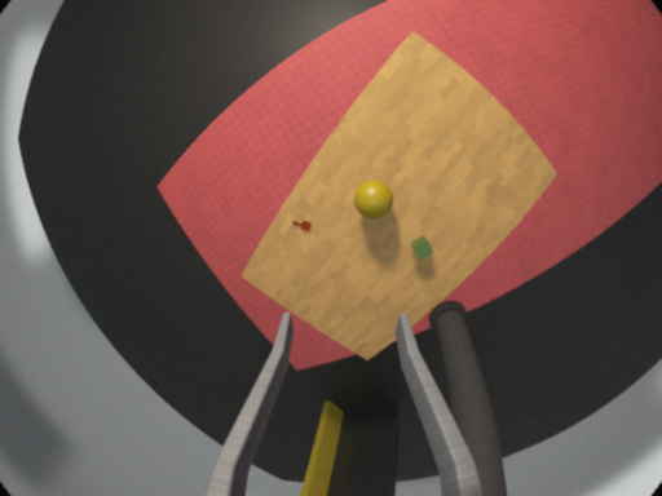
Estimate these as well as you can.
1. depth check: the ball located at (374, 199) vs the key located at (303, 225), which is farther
the key
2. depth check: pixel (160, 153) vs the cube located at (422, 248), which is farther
pixel (160, 153)
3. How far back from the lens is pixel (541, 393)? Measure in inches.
61.6 in
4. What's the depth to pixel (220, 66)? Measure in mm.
1032 mm
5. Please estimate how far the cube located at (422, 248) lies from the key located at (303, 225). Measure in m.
0.232 m
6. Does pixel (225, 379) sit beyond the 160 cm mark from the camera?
yes
